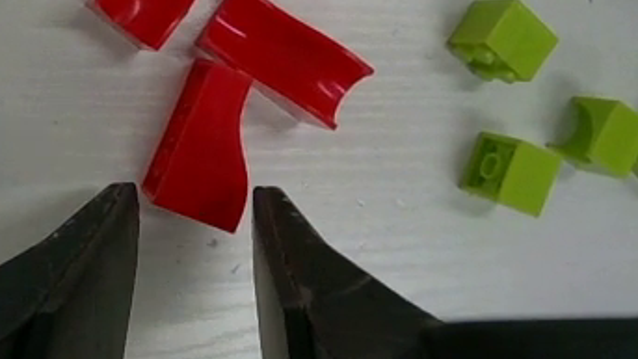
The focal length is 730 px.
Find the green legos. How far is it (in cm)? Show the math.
Position in the image: (601, 131)
Edge pixels: (595, 169), (616, 101)
Apparent span = √((616 - 595)² + (169 - 101)²) = 71 px
Real span ≈ 1.7 cm
Distance from the camera = focal length · real span / apparent span = 730 · 1.7 / 71 = 17.5 cm
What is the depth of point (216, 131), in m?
0.15
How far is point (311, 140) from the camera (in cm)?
17.1
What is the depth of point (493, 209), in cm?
18.7
